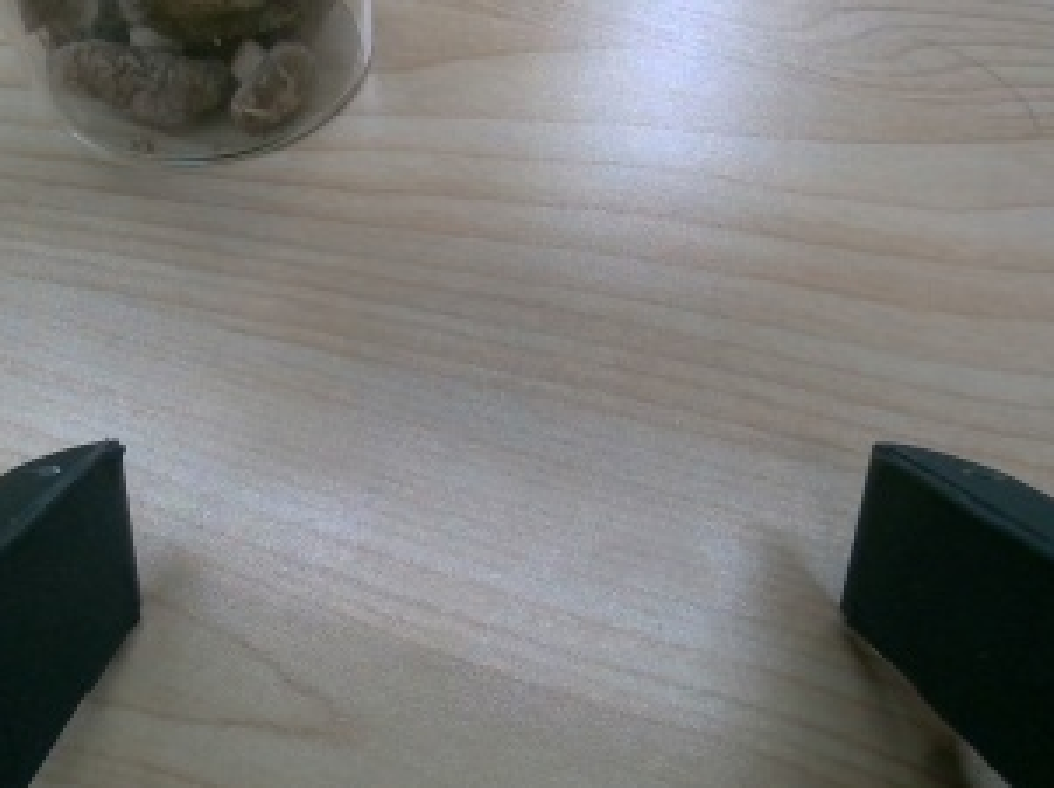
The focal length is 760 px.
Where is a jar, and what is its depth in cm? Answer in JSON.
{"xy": [176, 78], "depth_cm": 12.1}
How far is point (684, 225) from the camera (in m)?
0.128
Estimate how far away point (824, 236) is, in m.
0.127
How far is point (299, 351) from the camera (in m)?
0.115
